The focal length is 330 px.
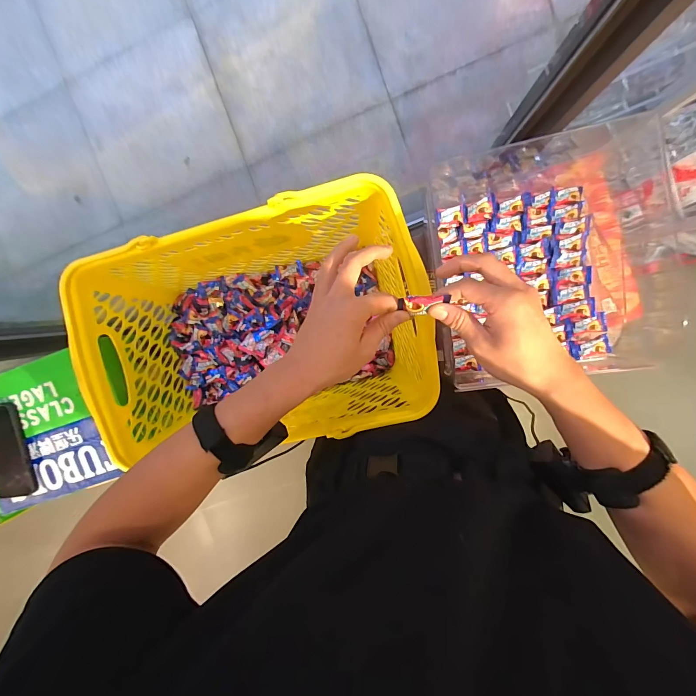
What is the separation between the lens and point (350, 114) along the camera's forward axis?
1240 mm

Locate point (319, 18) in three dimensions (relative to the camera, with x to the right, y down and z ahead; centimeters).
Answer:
(-10.4, -118.0, 121.0)

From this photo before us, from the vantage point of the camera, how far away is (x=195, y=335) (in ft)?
2.005

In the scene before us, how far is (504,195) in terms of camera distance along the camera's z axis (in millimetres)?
536

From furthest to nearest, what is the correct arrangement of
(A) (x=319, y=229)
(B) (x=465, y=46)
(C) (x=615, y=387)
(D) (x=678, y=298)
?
1. (C) (x=615, y=387)
2. (D) (x=678, y=298)
3. (B) (x=465, y=46)
4. (A) (x=319, y=229)

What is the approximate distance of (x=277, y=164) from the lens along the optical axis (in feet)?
4.270

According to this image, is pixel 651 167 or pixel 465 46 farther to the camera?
pixel 465 46

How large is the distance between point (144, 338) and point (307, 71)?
122.6cm

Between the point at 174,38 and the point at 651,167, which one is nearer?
the point at 651,167

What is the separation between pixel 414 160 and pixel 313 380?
1.225m

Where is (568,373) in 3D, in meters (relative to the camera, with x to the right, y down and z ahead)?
(0.189, 0.022, 0.291)

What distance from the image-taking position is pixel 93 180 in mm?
1401

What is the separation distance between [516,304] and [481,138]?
46.72 inches

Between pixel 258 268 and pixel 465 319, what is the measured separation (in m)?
0.423

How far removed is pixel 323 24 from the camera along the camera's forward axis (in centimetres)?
121.2

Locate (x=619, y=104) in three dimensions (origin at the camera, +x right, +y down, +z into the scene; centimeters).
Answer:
(84.1, -75.4, 106.5)

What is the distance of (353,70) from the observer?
1.219 m

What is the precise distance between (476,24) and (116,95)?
1369 mm

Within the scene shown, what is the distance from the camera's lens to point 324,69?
4.029 ft

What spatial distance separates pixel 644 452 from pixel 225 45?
1723mm

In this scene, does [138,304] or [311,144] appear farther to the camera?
[311,144]

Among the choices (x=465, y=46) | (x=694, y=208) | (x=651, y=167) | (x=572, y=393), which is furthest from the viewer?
(x=465, y=46)

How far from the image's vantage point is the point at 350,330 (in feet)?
1.005
